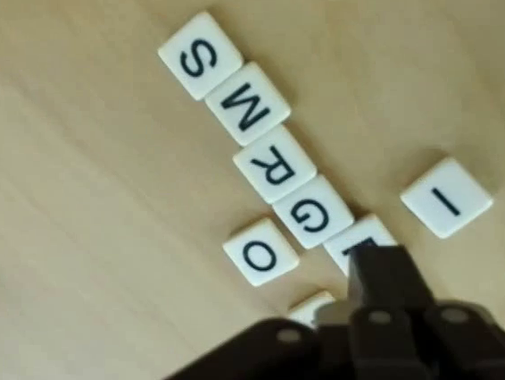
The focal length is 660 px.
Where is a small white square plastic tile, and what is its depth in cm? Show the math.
Pixel: (263, 256)
Opposite edges: (244, 230), (278, 275)
Apparent size = √((278 − 244)² + (275 − 230)²) = 56 px
Real size ≈ 1.9 cm
Depth = focal length × real size / apparent size = 660 × 1.9 / 56 = 22.4 cm
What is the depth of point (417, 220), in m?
0.194
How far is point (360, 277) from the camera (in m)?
0.152
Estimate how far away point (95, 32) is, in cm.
19.2
